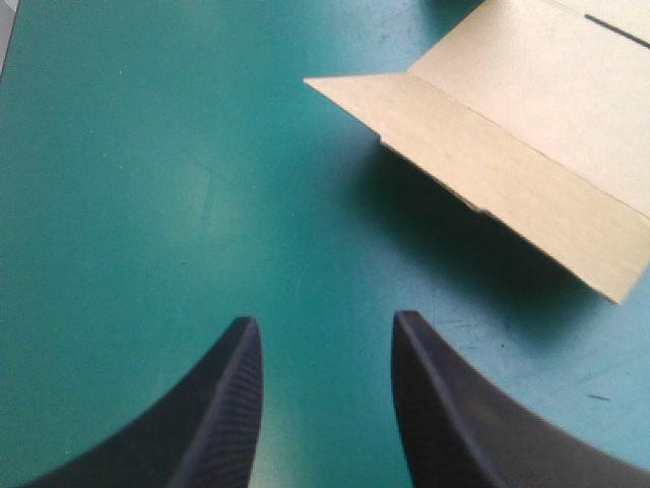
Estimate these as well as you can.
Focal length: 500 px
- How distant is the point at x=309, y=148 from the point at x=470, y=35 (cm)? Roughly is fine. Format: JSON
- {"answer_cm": 13}
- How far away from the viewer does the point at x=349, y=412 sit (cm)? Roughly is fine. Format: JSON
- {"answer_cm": 26}
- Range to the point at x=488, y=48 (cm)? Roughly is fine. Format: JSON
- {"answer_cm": 34}
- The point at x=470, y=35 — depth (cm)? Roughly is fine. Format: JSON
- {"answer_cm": 34}
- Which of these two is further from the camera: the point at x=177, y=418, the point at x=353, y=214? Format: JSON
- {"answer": "point at x=353, y=214"}
